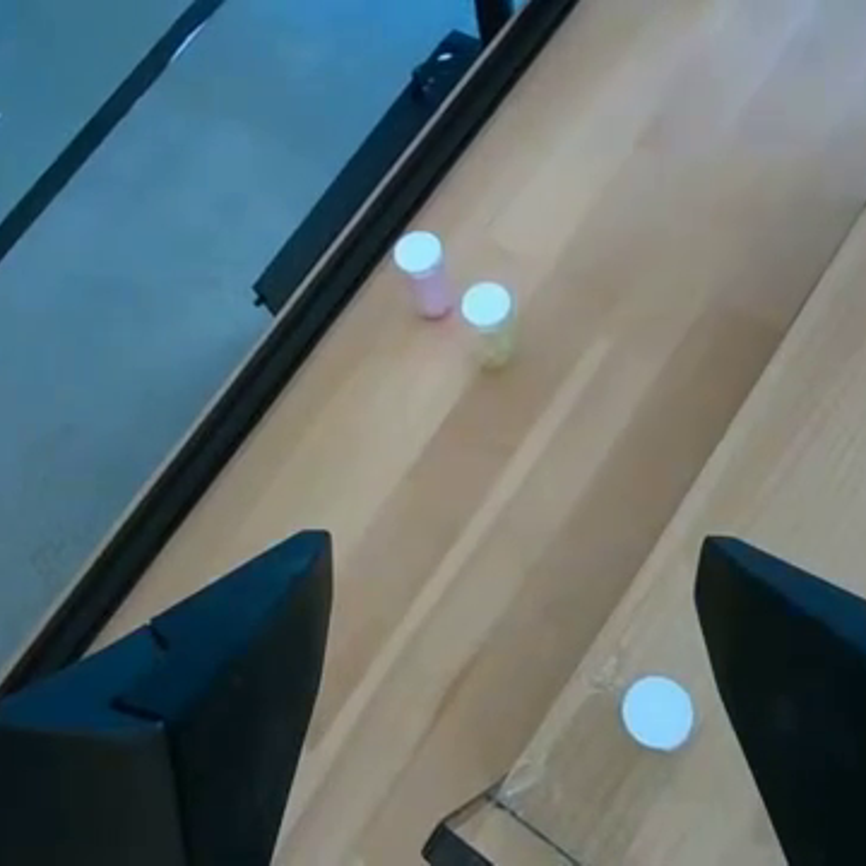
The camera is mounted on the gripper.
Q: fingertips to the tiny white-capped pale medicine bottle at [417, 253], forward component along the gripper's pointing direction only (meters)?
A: Approx. 0.351 m.
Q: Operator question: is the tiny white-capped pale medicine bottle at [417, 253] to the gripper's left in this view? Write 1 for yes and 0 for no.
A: 1
